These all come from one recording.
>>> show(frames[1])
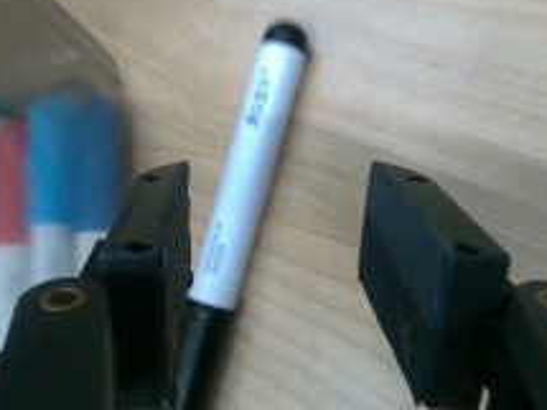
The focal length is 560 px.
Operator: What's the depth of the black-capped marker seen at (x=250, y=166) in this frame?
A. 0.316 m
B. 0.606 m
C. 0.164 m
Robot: C. 0.164 m
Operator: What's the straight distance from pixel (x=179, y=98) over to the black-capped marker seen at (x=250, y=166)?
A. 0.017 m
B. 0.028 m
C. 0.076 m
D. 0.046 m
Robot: D. 0.046 m
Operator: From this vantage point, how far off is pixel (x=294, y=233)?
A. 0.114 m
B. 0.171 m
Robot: B. 0.171 m
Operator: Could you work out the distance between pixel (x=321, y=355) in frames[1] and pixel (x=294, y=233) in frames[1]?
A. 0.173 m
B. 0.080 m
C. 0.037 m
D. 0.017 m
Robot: C. 0.037 m
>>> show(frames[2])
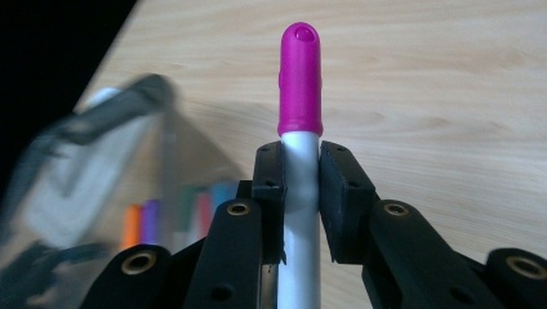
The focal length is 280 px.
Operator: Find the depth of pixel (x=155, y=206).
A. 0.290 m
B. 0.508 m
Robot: A. 0.290 m
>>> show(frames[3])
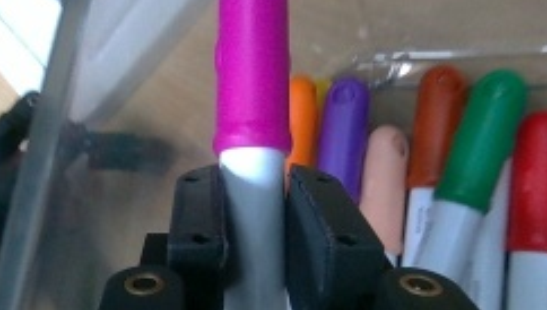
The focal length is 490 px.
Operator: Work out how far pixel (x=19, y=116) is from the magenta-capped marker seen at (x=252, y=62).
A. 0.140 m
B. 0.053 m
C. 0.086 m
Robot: A. 0.140 m
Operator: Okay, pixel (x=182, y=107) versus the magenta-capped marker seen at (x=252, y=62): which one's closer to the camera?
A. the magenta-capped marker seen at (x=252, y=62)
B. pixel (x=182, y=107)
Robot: A. the magenta-capped marker seen at (x=252, y=62)
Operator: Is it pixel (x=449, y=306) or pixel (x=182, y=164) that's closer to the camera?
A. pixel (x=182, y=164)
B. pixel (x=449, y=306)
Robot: B. pixel (x=449, y=306)
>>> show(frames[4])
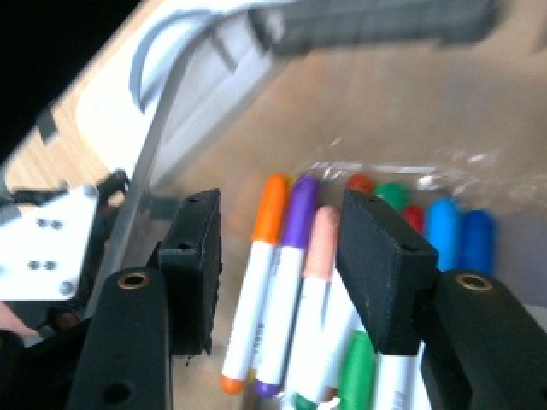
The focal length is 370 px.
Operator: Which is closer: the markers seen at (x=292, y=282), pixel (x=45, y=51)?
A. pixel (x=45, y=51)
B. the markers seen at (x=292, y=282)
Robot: B. the markers seen at (x=292, y=282)
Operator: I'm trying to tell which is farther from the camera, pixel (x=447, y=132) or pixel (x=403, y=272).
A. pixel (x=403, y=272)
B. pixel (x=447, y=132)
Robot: B. pixel (x=447, y=132)
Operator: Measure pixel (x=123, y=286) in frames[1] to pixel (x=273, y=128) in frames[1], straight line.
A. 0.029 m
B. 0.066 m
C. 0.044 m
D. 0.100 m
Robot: D. 0.100 m
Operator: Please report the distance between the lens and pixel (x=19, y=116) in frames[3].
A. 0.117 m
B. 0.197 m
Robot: B. 0.197 m
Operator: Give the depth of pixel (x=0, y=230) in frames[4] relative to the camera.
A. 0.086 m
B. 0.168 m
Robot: B. 0.168 m
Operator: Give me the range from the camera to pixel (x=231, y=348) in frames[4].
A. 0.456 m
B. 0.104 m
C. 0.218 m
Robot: C. 0.218 m
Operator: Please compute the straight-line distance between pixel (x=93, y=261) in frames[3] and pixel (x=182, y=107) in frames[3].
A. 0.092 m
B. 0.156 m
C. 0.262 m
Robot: A. 0.092 m
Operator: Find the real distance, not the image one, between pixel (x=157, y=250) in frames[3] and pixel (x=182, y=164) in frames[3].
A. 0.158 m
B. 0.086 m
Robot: A. 0.158 m
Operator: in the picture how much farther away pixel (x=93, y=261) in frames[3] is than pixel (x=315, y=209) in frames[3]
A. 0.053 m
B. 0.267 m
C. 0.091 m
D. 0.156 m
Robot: D. 0.156 m
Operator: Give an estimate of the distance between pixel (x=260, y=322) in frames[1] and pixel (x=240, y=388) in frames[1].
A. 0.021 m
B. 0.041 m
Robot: A. 0.021 m
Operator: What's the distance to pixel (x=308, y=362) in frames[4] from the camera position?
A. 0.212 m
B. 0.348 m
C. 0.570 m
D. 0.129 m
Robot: A. 0.212 m
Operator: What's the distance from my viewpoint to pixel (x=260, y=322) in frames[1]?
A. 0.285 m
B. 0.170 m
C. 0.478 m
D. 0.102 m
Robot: B. 0.170 m
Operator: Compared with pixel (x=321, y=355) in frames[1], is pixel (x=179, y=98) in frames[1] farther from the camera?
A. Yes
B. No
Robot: A. Yes
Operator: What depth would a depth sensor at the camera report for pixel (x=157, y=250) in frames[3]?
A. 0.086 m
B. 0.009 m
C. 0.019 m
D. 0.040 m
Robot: A. 0.086 m
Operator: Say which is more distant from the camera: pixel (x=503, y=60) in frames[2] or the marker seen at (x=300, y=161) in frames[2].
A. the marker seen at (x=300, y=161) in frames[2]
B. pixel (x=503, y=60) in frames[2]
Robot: B. pixel (x=503, y=60) in frames[2]
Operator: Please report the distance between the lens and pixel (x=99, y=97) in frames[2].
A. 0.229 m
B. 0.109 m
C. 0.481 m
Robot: C. 0.481 m
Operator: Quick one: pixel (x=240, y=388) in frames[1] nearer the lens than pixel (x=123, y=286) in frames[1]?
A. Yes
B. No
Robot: B. No
